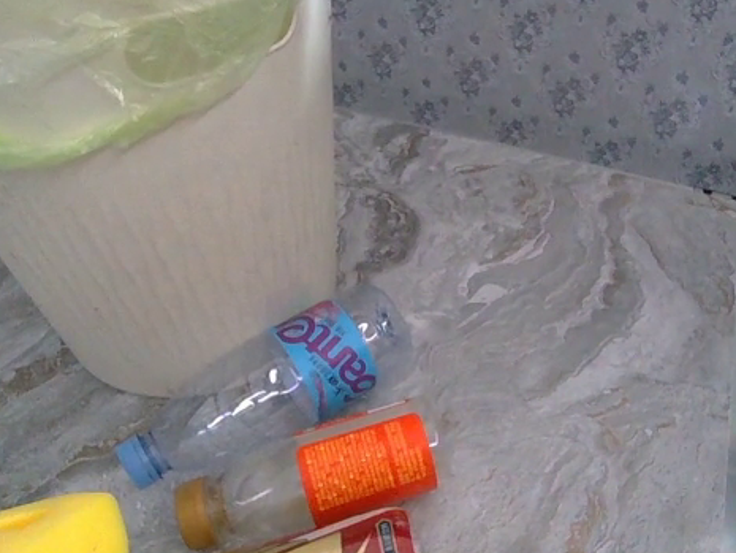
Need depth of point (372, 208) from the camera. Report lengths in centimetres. Approx. 61.5 centimetres
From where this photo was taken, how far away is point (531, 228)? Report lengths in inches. Approx. 22.9 inches
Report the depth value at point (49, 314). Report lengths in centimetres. Approx. 42.5 centimetres
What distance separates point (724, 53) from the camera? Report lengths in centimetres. Approx. 59.5 centimetres
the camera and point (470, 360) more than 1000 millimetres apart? No
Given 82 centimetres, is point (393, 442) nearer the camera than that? Yes
